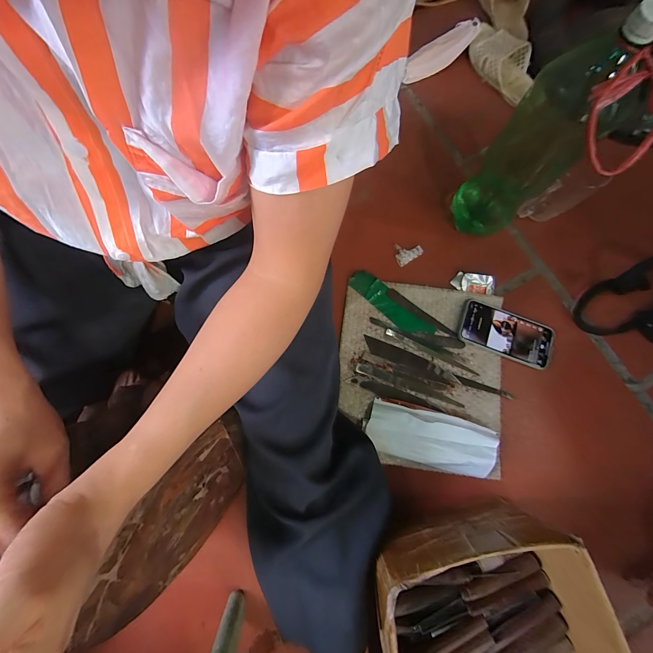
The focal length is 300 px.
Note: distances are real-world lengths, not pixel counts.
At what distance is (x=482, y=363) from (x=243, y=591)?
20.07 inches

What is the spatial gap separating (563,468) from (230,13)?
661 millimetres

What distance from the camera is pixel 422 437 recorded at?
47.5cm

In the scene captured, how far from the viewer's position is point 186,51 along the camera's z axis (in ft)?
0.49

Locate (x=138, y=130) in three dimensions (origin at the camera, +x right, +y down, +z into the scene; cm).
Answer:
(-11.2, -11.7, 17.8)

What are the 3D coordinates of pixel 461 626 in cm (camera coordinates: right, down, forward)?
(16.8, 37.2, 38.2)

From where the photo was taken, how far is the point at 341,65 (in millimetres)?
143

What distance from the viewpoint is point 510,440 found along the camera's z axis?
20.39 inches

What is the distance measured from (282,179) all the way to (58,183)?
0.17 meters

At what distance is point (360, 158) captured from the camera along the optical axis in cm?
18.5

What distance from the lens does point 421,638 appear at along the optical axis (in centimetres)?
38.1

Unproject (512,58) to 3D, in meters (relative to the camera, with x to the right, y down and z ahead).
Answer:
(0.375, -0.539, 0.609)

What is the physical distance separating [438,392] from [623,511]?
31.1 centimetres

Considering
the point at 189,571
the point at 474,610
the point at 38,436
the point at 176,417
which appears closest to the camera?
the point at 176,417

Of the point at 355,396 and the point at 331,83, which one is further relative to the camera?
the point at 355,396

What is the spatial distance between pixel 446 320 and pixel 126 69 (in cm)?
50.6

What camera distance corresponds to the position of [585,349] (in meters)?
0.52

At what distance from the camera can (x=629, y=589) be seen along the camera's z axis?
0.44 meters

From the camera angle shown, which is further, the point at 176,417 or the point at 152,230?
the point at 152,230

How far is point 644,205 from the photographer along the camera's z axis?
0.63 m

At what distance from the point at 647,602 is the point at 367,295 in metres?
0.58

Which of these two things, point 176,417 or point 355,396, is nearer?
point 176,417

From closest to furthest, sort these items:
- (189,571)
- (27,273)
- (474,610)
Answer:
(27,273)
(474,610)
(189,571)
